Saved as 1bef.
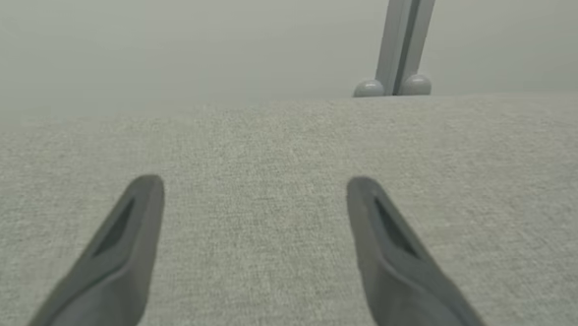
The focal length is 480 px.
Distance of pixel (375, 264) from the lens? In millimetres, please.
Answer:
86 millimetres
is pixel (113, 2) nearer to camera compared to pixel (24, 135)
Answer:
no
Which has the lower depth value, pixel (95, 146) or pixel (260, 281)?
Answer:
pixel (260, 281)
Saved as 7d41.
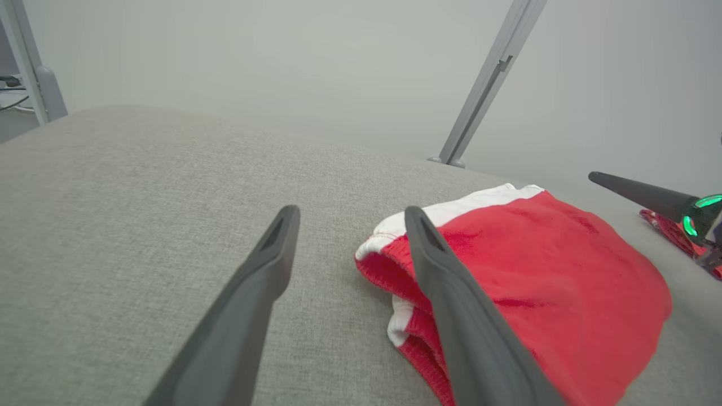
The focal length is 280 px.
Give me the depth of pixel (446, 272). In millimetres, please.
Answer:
75 millimetres
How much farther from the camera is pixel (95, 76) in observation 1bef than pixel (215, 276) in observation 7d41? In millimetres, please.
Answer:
401 millimetres
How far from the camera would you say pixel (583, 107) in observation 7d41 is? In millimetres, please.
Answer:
650 millimetres
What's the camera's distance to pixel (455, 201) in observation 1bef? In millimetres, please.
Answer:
222 millimetres
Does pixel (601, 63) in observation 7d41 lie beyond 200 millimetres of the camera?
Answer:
yes
